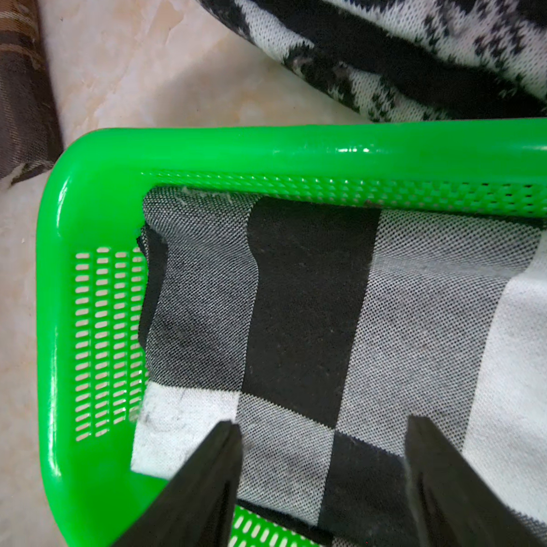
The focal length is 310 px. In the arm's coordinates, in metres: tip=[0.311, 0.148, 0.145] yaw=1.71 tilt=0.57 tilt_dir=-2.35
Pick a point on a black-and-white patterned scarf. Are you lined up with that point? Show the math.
Black-and-white patterned scarf: pixel (495, 57)
Spot straight below the gripper: (378, 354)
Offset right in the image ≈ 0.060 m
Offset up in the image ≈ 0.151 m
Image right, in the arm's axes = (cos(yaw), sin(yaw)) = (cos(1.71), sin(1.71)) = (-0.139, 0.990)
Image up, in the arm's axes = (-sin(yaw), cos(yaw)) = (-0.990, -0.139)
Move = offset right * image right + offset up * image up = 0.060 * (-0.139, 0.990) + 0.151 * (-0.990, -0.139) = (-0.158, 0.038) m
New position = tip + move = (0.311, 0.148) + (-0.158, 0.038) = (0.153, 0.186) m
Distance to move = sqrt((-0.158)^2 + 0.038^2) = 0.163 m
Lined up (within 0.02 m)? 0.163 >= 0.02, so no
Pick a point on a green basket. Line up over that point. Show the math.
Green basket: pixel (352, 141)
Spot straight below the gripper: (378, 354)
Offset right in the image ≈ 0.001 m
Offset up in the image ≈ 0.099 m
Image right, in the arm's axes = (cos(yaw), sin(yaw)) = (cos(1.71), sin(1.71)) = (-0.139, 0.990)
Image up, in the arm's axes = (-sin(yaw), cos(yaw)) = (-0.990, -0.139)
Move = offset right * image right + offset up * image up = 0.001 * (-0.139, 0.990) + 0.099 * (-0.990, -0.139) = (-0.098, -0.013) m
New position = tip + move = (0.311, 0.148) + (-0.098, -0.013) = (0.213, 0.135) m
Distance to move = sqrt((-0.098)^2 + (-0.013)^2) = 0.099 m
Already lined up (within 0.02 m)? 0.099 >= 0.02, so no
